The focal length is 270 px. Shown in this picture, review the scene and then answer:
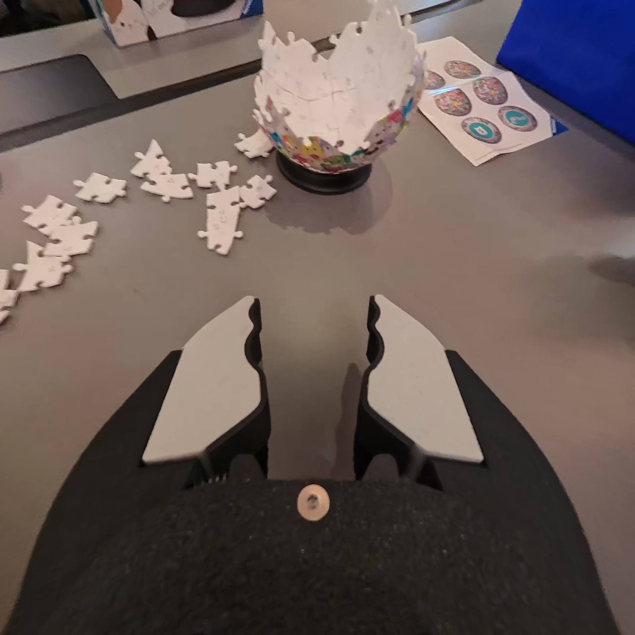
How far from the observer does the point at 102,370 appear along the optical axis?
169 millimetres

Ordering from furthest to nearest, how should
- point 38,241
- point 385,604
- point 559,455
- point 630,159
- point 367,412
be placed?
point 630,159, point 38,241, point 559,455, point 367,412, point 385,604

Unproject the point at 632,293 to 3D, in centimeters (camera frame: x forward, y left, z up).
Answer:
(22.6, -26.7, 2.1)

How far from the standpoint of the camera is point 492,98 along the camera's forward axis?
0.32m

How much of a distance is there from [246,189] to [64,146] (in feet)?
0.55

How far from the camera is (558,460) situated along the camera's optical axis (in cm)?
17.1

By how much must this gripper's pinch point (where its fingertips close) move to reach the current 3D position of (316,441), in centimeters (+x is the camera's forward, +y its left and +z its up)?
(2.1, 0.0, -8.6)

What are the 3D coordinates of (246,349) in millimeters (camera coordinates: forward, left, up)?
(91, 24, -11)

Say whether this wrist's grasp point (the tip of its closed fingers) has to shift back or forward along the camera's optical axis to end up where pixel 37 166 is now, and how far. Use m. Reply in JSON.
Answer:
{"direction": "forward", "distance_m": 0.083}

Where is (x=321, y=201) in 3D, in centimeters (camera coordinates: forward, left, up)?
(23.8, -0.4, 10.4)

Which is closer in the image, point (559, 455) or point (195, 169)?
point (559, 455)

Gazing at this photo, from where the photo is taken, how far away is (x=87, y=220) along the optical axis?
21.1 cm

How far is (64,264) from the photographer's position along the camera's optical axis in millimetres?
194

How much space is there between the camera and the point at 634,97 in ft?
0.92

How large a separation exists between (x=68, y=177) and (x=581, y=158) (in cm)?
50.4

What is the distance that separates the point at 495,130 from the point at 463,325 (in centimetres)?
24.9

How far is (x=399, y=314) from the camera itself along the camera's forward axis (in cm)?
10.9

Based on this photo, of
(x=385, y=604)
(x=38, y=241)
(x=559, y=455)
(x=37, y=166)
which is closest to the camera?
(x=385, y=604)

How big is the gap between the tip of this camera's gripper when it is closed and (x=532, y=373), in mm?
171

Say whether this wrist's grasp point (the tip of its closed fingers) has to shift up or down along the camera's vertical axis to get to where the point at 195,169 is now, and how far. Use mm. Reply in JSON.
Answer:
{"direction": "up", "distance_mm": 124}

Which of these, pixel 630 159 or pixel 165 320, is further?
pixel 630 159

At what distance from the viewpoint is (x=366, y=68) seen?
0.23 metres

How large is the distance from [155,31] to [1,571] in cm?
48.6

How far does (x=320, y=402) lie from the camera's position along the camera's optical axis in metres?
0.17

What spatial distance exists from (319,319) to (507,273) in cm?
16.6

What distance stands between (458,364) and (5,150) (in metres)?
0.38

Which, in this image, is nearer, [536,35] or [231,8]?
[536,35]
